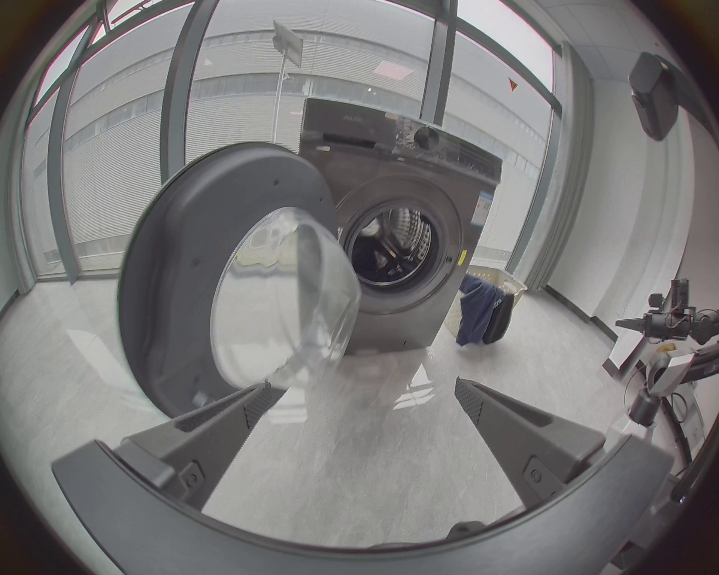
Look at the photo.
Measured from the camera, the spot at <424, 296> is 26.8 inches away.
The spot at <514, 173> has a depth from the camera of 51.1 inches.
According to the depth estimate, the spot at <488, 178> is 18.3 inches from the camera.
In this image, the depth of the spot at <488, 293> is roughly 29.5 inches.
